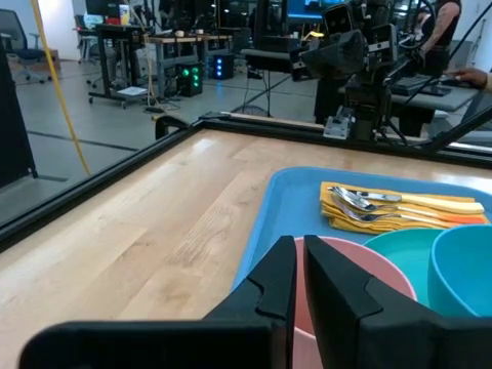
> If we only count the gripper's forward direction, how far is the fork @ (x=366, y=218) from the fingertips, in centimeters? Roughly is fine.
around 29 cm
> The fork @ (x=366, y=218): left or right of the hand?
right
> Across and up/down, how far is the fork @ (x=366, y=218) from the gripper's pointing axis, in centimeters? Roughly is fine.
right by 12 cm, then down by 13 cm
